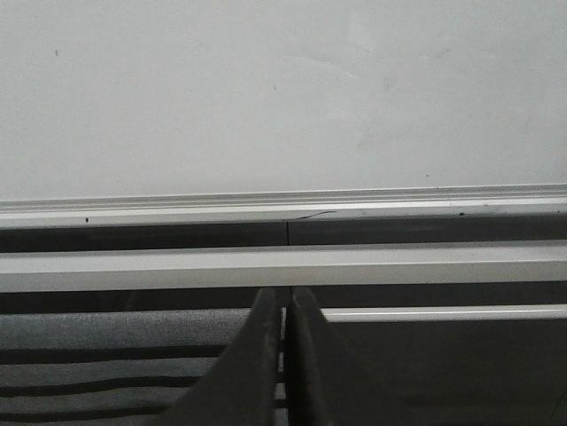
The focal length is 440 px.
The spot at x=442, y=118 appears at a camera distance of 21 centimetres.
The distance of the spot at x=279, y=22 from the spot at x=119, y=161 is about 11 centimetres.
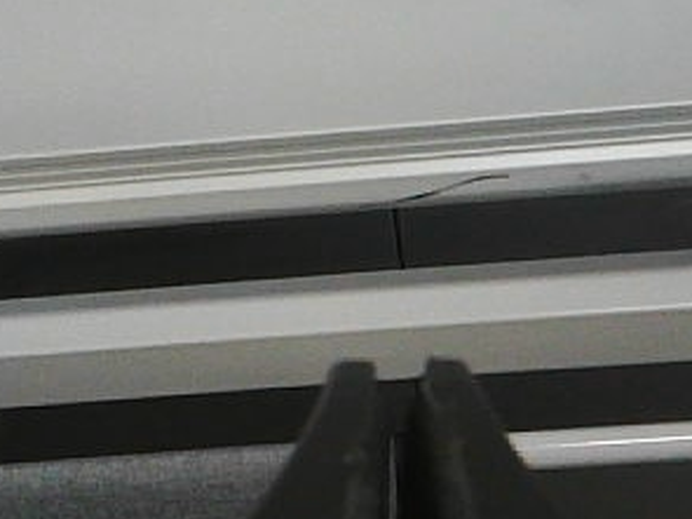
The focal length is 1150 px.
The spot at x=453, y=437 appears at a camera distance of 10 centimetres.
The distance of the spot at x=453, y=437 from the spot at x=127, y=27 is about 15 centimetres.
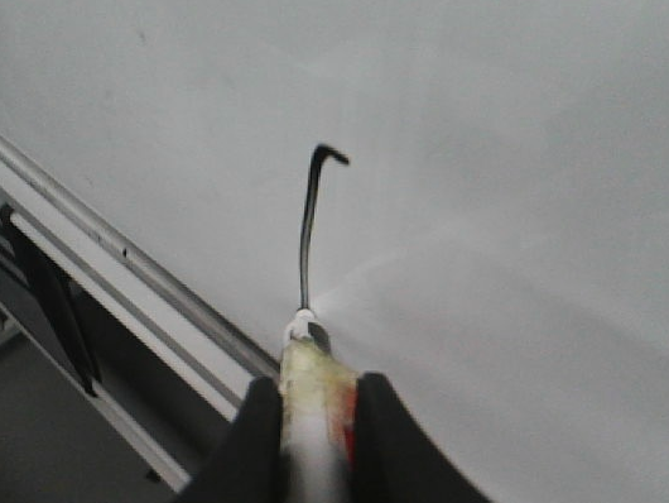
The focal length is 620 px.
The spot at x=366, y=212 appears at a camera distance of 16 centimetres.
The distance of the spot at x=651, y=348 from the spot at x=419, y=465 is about 7 centimetres.
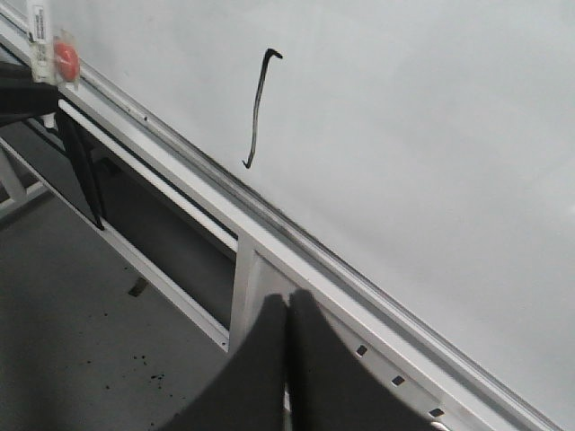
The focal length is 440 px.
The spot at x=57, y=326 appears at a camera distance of 109 centimetres.
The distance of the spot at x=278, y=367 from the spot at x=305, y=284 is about 29 centimetres.
